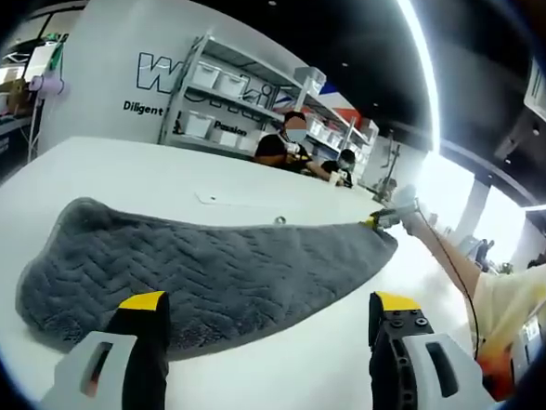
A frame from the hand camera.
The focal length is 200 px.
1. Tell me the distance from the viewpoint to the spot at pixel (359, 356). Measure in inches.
5.4 in
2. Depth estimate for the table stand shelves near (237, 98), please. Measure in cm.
189.6 cm
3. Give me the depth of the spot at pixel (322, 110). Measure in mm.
3207 mm
